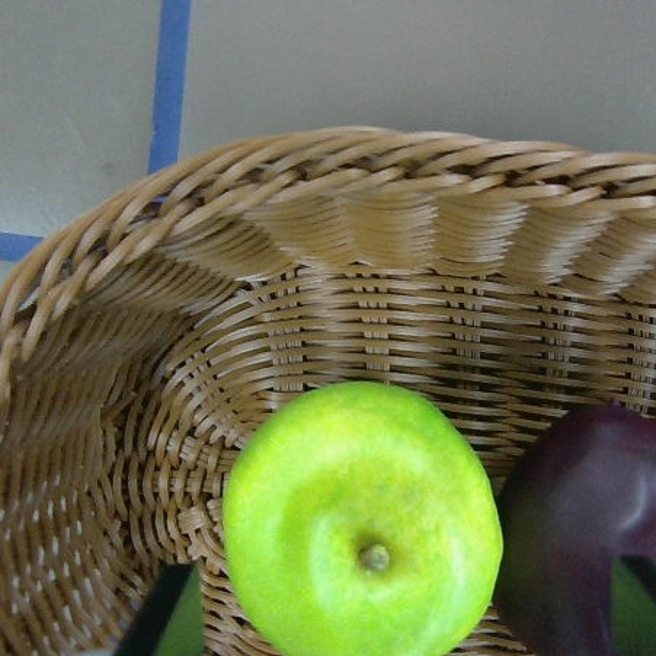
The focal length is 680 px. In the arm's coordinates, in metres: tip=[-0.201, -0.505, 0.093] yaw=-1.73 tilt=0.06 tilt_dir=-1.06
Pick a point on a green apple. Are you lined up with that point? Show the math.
Green apple: at (364, 527)
Spot straight below the gripper: (396, 554)
Offset right in the image: about -0.008 m
Offset up in the image: about 0.007 m
Image right, in the arm's axes = (cos(yaw), sin(yaw)) = (cos(-1.73), sin(-1.73)) = (-0.159, -0.987)
Image up, in the arm's axes = (-sin(yaw), cos(yaw)) = (0.987, -0.159)
Move = offset right * image right + offset up * image up = -0.008 * (-0.159, -0.987) + 0.007 * (0.987, -0.159) = (0.008, 0.007) m
New position = tip + move = (-0.201, -0.505) + (0.008, 0.007) = (-0.193, -0.498) m
Length of the move = sqrt(0.008^2 + 0.007^2) = 0.011 m
Lined up (within 0.02 m)? 0.011 < 0.02, so yes
